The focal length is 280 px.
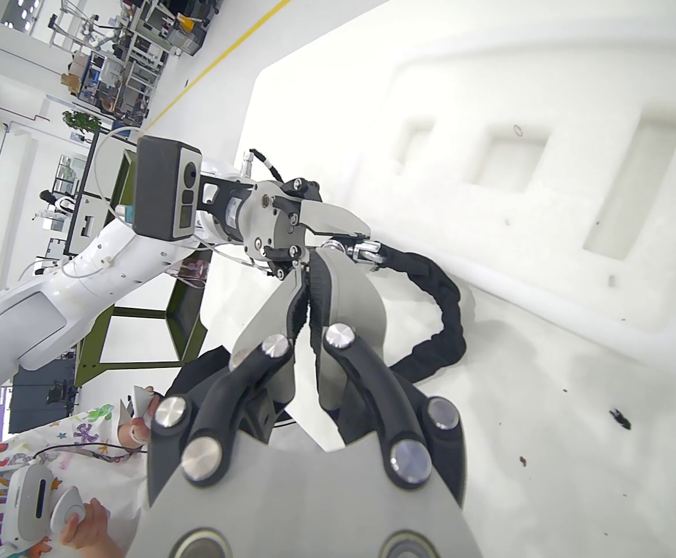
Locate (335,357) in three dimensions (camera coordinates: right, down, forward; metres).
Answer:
(-0.002, 0.024, 0.085)

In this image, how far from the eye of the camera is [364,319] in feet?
0.329

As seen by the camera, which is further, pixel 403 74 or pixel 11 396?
pixel 11 396

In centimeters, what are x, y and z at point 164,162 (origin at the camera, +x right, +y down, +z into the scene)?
(-11.4, -7.6, 16.8)

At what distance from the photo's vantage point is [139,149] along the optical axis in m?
0.164

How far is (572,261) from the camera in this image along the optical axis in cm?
18.6

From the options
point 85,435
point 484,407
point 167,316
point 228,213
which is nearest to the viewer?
point 484,407

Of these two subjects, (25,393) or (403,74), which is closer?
(403,74)

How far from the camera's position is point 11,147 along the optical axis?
3.972 m

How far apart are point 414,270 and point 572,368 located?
13.6 cm

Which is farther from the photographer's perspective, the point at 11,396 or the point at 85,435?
the point at 11,396

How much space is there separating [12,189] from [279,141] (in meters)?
6.843

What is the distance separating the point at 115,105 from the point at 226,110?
3608 millimetres

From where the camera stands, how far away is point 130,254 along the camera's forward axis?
0.308m

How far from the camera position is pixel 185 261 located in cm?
98.5

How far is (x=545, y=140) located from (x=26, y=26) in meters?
7.271

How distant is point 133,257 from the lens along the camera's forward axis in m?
0.310

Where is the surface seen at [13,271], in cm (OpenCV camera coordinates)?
(-590.5, -11.8, 428.6)

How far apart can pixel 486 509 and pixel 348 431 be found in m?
0.238

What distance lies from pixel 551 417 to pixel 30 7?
7.408 metres

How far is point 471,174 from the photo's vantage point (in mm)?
240

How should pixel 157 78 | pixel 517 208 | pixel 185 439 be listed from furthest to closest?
pixel 157 78 > pixel 517 208 > pixel 185 439

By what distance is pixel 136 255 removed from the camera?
1.015ft
